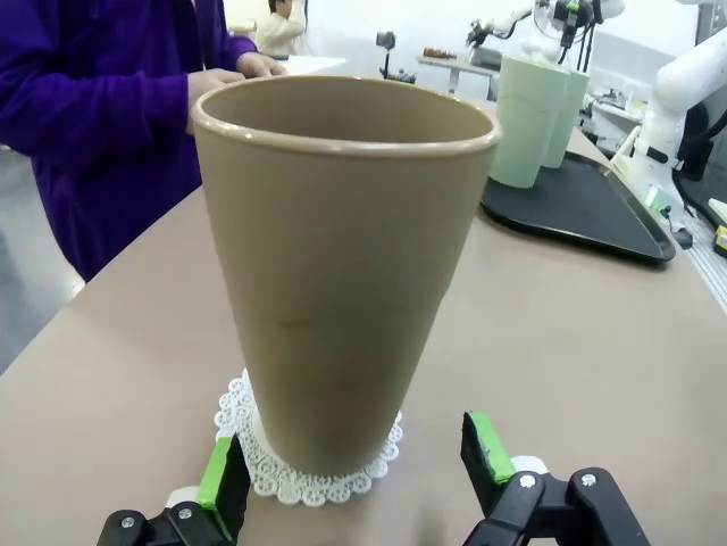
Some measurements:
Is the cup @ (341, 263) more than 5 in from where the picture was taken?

No.

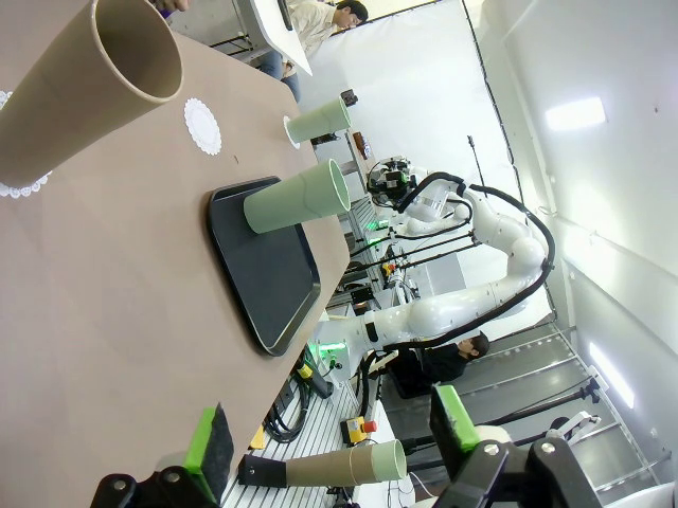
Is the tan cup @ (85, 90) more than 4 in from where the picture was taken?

Yes.

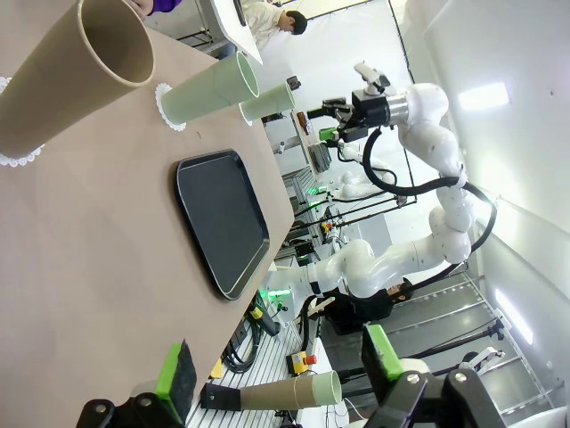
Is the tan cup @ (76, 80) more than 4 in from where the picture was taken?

Yes.

